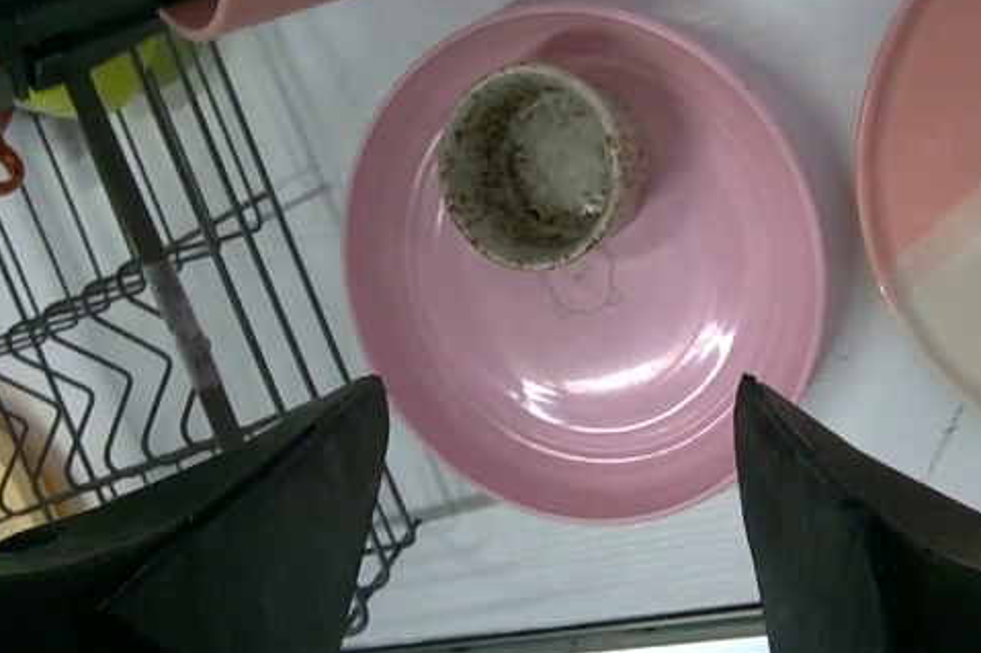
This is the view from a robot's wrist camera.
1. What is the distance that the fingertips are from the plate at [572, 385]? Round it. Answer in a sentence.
The separation between the fingertips and the plate at [572, 385] measures 7 in.
